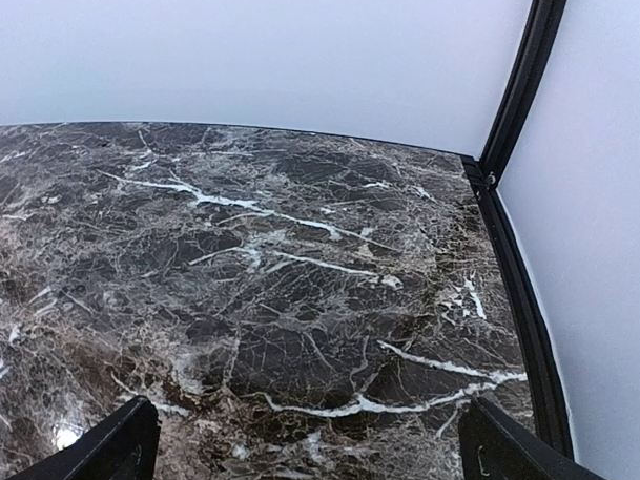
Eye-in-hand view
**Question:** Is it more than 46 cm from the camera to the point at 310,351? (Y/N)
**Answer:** N

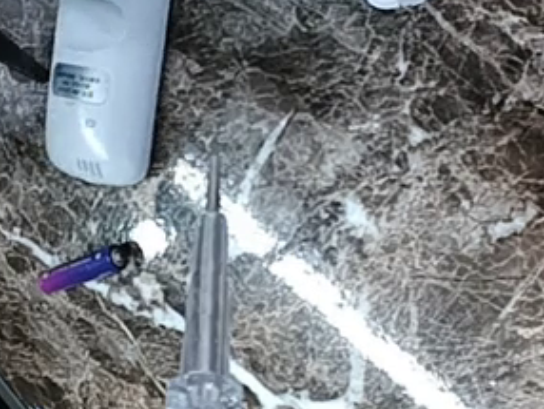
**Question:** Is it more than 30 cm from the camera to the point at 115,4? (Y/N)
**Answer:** N

